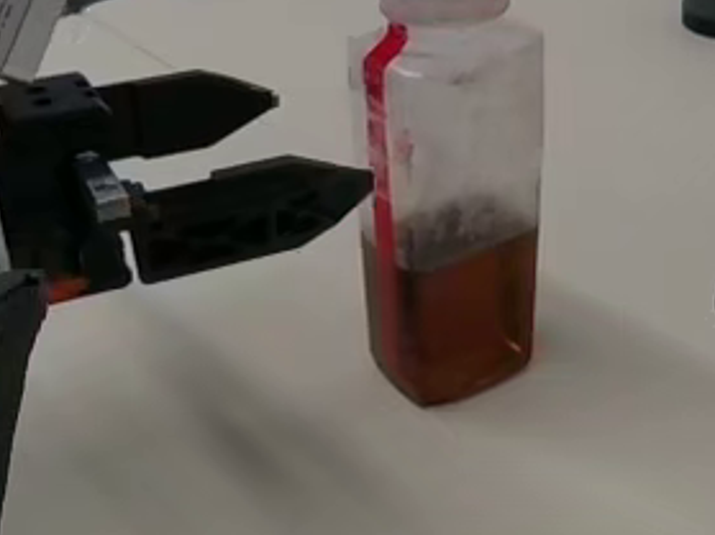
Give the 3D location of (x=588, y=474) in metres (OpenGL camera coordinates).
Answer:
(0.075, -0.067, -0.341)

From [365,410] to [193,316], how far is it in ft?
0.298

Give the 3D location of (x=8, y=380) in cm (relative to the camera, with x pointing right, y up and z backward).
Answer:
(-3.1, -1.0, -8.8)

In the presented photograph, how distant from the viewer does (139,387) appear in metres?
0.383

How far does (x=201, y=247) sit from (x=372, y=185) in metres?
0.061

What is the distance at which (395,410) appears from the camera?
1.208 feet

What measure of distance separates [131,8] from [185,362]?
0.431 metres

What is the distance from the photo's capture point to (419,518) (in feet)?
1.082

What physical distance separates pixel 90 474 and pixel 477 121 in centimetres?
17.8

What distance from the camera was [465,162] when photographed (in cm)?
31.7

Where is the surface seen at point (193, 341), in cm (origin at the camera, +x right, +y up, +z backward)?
(-6.6, -3.0, -40.3)

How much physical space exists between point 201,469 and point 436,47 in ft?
0.533

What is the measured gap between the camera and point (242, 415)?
0.368 meters

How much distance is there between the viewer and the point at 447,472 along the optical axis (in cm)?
34.5

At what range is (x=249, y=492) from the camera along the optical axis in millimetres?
341

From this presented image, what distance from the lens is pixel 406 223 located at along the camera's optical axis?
32.7 cm

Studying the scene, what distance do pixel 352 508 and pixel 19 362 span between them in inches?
9.98

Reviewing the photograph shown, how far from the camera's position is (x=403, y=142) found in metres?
0.309
